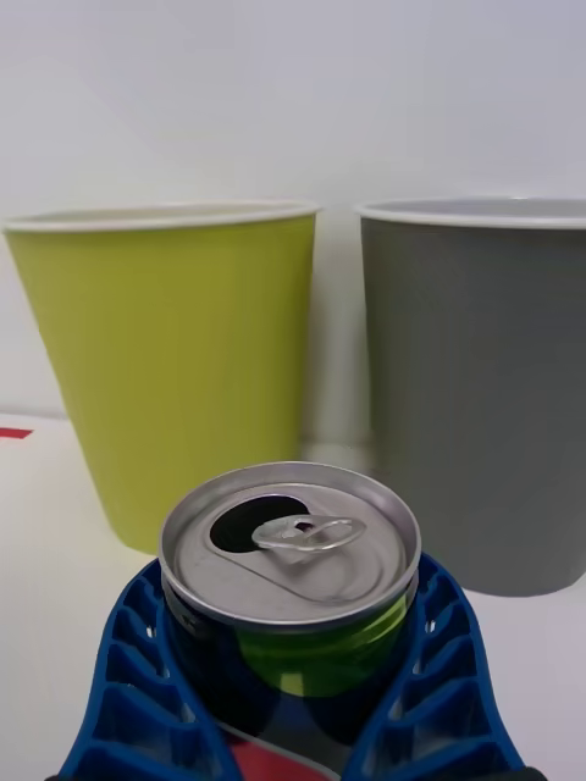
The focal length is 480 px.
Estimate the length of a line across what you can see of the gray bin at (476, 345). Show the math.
Physical size: about 28.3 cm
Edge pixels: (471, 199), (471, 587)
Apparent size = 587 - 199 = 388 px
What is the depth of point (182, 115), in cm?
38.8
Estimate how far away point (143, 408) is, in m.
0.283
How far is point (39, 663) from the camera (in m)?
0.268
